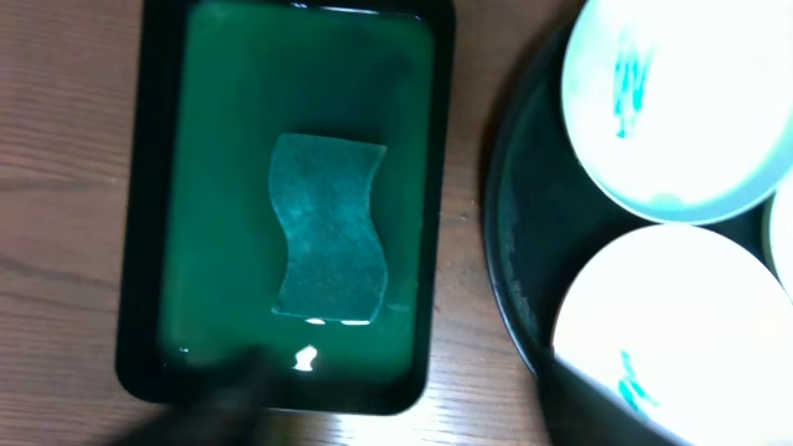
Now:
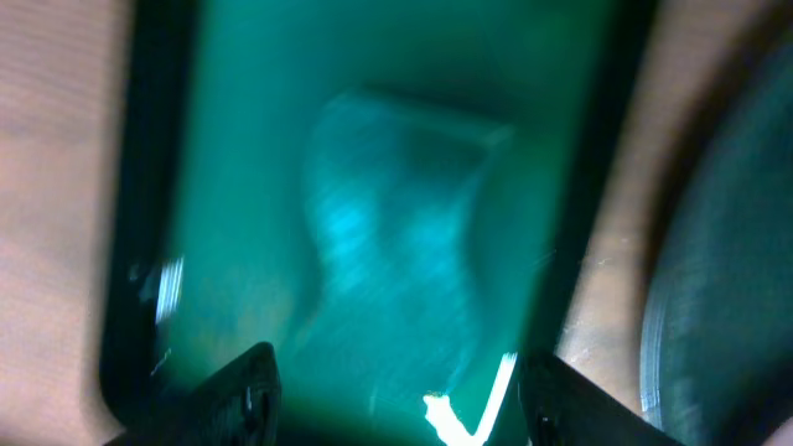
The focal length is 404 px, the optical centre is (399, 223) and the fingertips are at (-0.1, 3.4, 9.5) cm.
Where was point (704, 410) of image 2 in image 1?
[530, 298]
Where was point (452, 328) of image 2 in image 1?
[376, 265]
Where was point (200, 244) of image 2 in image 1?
[194, 246]
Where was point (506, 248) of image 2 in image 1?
[398, 217]
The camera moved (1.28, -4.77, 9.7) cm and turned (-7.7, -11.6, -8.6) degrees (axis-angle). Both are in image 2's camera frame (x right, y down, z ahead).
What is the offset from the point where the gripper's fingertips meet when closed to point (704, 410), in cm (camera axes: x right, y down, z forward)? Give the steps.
Same point in image 1: (530, 298)
Lens distortion: small
With the camera's turn undone = (530, 298) rotated by (7.7, 11.6, 8.6) degrees = (614, 273)
Shift in y = 273 − 410 = -137 px
Pixels from centre = 273 − 223 = 50 px
Depth = (focal length × move down − pixels from centre × move ahead) ÷ shift = (404 × (-4.77) − 50 × 9.7) ÷ (-137) = (-1927.08 − 485) ÷ (-137) = -2412.08 ÷ (-137) = 17.6 cm
Right of the camera ≈ 13.5 cm
Down from the camera ≈ 8.3 cm
Offset = (right, down, depth) − fingertips = (13.5, 8.3, 17.6) − (-0.1, 3.4, 9.5) = (13.6, 4.9, 8.1) cm
Between the fingers? no
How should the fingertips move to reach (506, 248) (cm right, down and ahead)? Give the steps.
Same point in image 1: (398, 217)
Lens distortion: small
With the camera's turn undone = (398, 217) rotated by (7.7, 11.6, 8.6) degrees = (486, 168)
Shift in y = 168 − 248 = -80 px
Pixels from centre = 168 − 223 = -55 px
Depth = (focal length × move down − pixels from centre × move ahead) ÷ shift = (404 × (-4.77) − (-55) × 9.7) ÷ (-80) = (-1927.08 − (-533.5)) ÷ (-80) = -1393.58 ÷ (-80) = 17.4 cm
Right of the camera = (x − centre x) × depth ÷ focal length = (506 − 399) × 17.4 ÷ 404 = 4.6 cm
Down from the camera = (y − centre y) × depth ÷ focal length = (248 − 223) × 17.4 ÷ 404 = 1.1 cm
Offset = (right, down, depth) − fingertips = (4.6, 1.1, 17.4) − (-0.1, 3.4, 9.5) = (4.7, -2.3, 7.9) cm
Between the fingers? no
